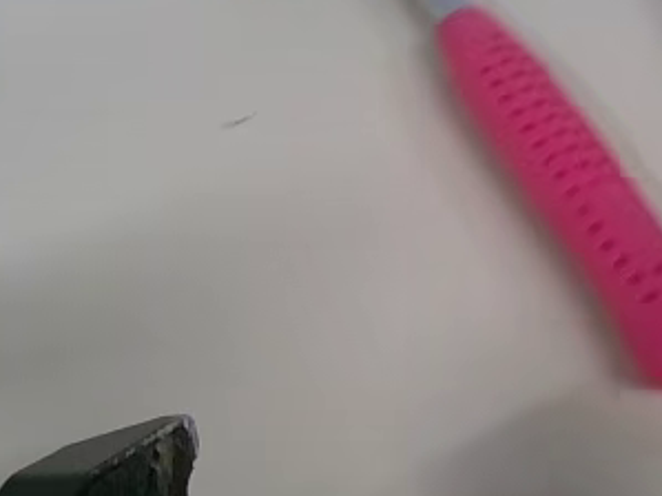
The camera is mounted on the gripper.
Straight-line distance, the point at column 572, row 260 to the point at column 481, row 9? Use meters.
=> 0.064 meters
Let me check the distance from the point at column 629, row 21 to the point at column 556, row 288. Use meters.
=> 0.082 meters
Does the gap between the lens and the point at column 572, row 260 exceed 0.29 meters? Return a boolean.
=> False
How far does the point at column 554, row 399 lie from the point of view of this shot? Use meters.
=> 0.144 meters
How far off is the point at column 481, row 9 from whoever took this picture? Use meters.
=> 0.196 meters
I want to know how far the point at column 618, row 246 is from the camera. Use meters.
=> 0.154 meters
